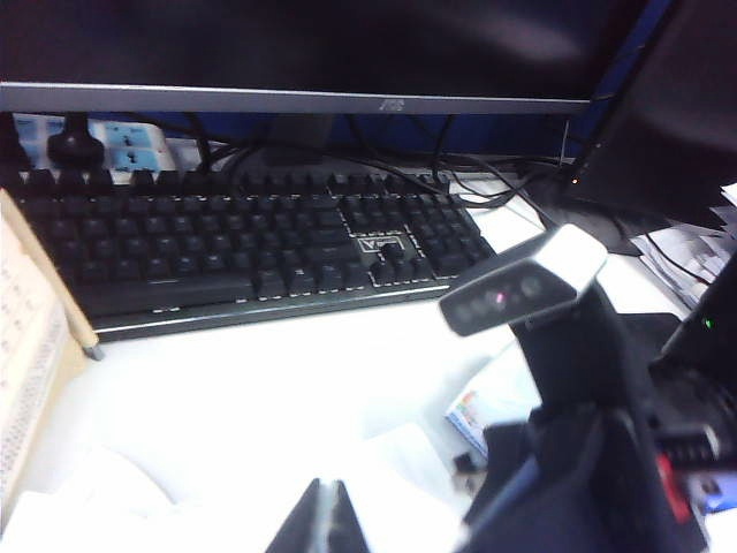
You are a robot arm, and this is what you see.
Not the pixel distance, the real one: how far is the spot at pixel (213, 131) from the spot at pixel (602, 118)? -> Best guess: 44.0 centimetres.
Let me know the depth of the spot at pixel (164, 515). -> Maybe 27.9 centimetres.
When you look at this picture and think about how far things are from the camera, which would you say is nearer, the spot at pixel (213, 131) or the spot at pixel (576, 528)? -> That's the spot at pixel (576, 528).
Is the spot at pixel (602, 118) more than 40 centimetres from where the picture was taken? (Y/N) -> Y
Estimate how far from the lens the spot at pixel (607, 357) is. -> Around 20.2 centimetres.
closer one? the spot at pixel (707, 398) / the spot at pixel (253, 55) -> The spot at pixel (707, 398), I think.
